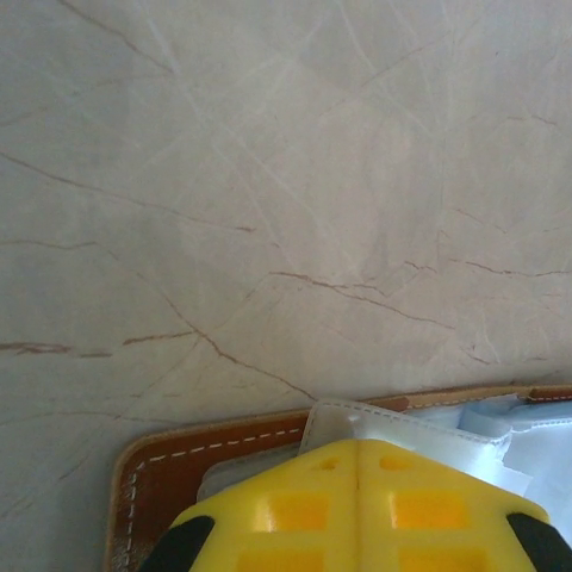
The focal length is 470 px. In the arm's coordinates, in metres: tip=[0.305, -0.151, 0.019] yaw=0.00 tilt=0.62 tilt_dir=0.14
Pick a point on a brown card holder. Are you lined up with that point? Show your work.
Brown card holder: pixel (160, 471)
Spot straight below the gripper: (337, 445)
Error right in the picture ≈ -0.035 m
Error up in the picture ≈ 0.014 m (measured in the arm's xy plane; from this camera angle, the point appears below the landing spot)
Picture right, in the arm's axes = (cos(yaw), sin(yaw)) = (cos(0.00), sin(0.00)) = (1.000, 0.000)
Picture up, in the arm's axes = (-sin(yaw), cos(yaw)) = (0.000, 1.000)
Move = error right × picture right + error up × picture up = -0.035 × (1.000, 0.000) + 0.014 × (0.000, 1.000) = (-0.035, 0.014) m
Target = tip + move = (0.305, -0.151) + (-0.035, 0.014) = (0.270, -0.137) m
Distance to move = √((-0.035)² + 0.014²) = 0.038 m
Lined up (within 0.02 m)? 0.038 ≥ 0.02, so no
